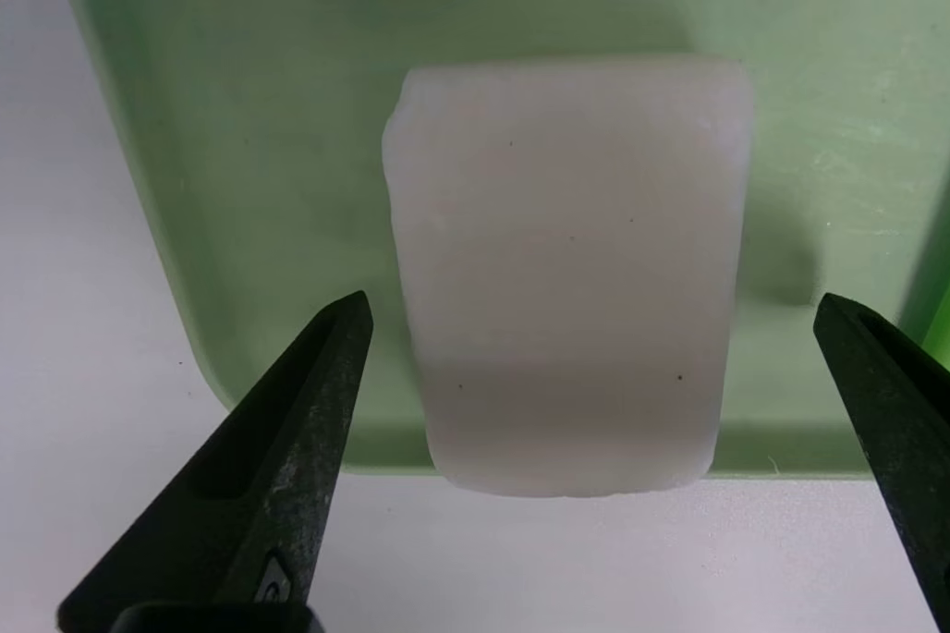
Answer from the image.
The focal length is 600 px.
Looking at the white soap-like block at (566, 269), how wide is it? I'd say 5.9 cm.
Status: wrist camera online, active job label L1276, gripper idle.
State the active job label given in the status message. The active job label is L1276.
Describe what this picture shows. A whitish, soap-like block with rounded corners sits in a pale green tray on a white surface, with a dark gripper finger on either side of it.
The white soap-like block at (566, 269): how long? It comes to about 8.3 cm.
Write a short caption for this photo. A pale block between two dark gripper fingers over a green tray.
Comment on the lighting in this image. The lighting is soft and rather dim, with faint shadows in the scene.
